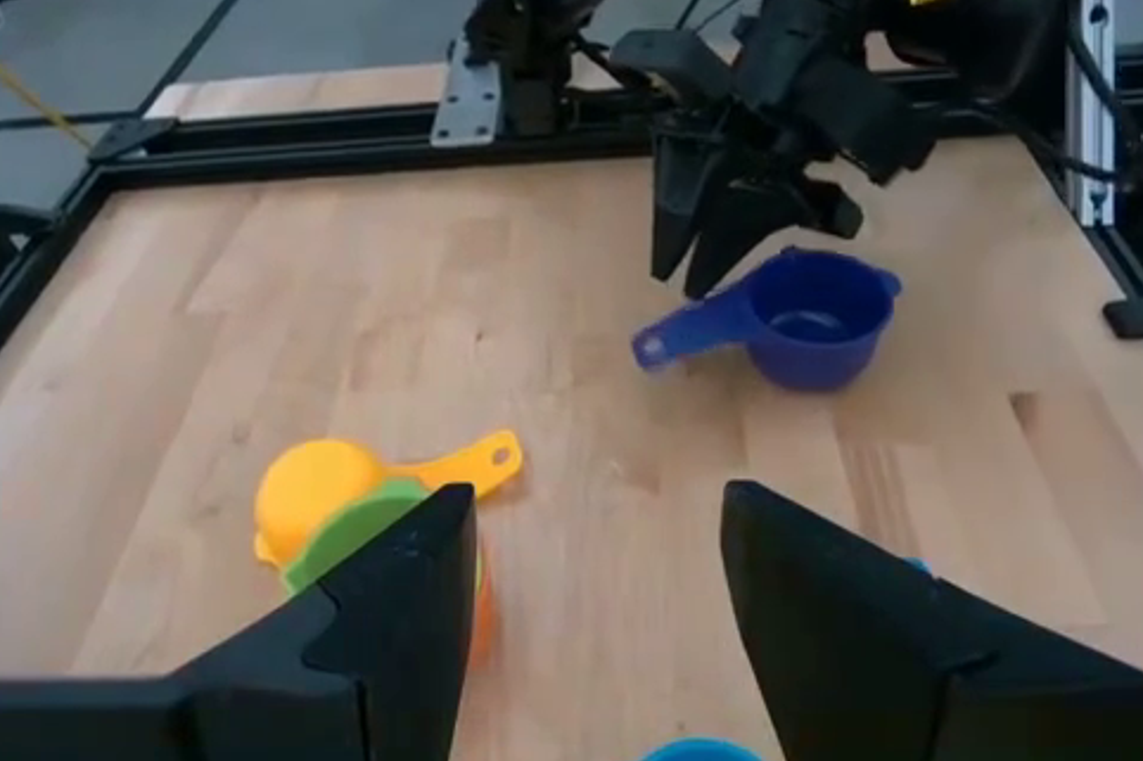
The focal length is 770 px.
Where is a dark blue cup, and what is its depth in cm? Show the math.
Pixel: (805, 309)
Opposite edges: (759, 367), (775, 257)
Span in the image = sqrt((775 - 759)**2 + (367 - 257)**2) = 111 px
Actual span ~ 6.3 cm
Depth = focal length * actual span / span in the image = 770 * 6.3 / 111 = 43.7 cm
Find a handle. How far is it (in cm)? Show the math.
Pixel: (710, 325)
Opposite edges: (634, 348), (747, 310)
Span in the image = sqrt((747 - 634)**2 + (348 - 310)**2) = 119 px
Actual span ~ 6.2 cm
Depth = focal length * actual span / span in the image = 770 * 6.2 / 119 = 40.1 cm
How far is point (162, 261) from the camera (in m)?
0.562
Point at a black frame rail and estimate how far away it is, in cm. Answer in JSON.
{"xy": [361, 141], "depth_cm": 61.6}
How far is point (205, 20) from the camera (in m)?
2.973
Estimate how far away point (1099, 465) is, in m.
0.376
